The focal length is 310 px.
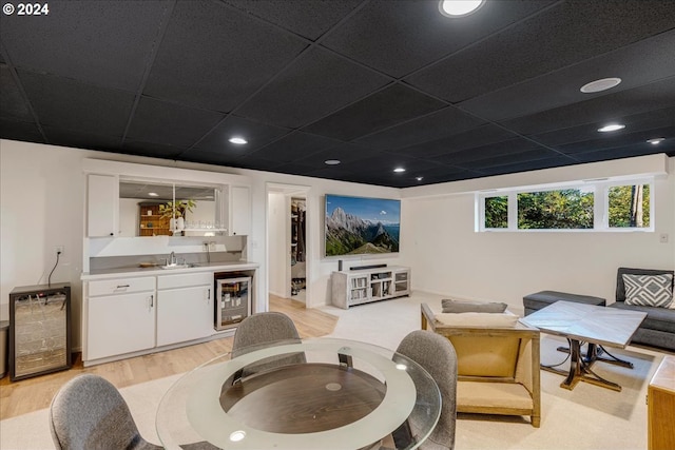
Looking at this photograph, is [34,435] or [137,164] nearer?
[34,435]

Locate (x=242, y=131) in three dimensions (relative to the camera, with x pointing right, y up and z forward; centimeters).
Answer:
(-90, 88, 295)

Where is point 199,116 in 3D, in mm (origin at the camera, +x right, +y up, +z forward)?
(-1115, 880, 2549)

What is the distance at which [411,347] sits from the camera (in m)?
1.96

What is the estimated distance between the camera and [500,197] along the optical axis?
19.8 feet

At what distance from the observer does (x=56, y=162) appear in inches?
137

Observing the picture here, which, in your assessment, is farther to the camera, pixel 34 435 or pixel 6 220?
pixel 6 220

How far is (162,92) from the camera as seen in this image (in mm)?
2084

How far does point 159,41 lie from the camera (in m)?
1.52

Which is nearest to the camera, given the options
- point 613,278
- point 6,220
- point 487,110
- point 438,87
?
point 438,87

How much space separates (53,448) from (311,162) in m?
3.65

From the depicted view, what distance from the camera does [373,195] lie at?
22.1ft

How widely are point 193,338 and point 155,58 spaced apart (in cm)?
328

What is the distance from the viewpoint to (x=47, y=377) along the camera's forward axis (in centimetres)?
302

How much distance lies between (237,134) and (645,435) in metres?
3.97

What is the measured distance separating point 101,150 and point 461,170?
488cm

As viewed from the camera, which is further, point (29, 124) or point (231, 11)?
point (29, 124)

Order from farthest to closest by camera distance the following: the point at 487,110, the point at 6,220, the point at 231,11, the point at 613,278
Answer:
the point at 613,278
the point at 6,220
the point at 487,110
the point at 231,11

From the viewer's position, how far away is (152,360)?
11.2 feet

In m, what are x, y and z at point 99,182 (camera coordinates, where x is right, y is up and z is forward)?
(-2.66, 0.47, 3.52)

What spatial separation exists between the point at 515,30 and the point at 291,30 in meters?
1.02

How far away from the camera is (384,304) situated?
5949 millimetres

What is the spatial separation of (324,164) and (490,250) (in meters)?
3.63
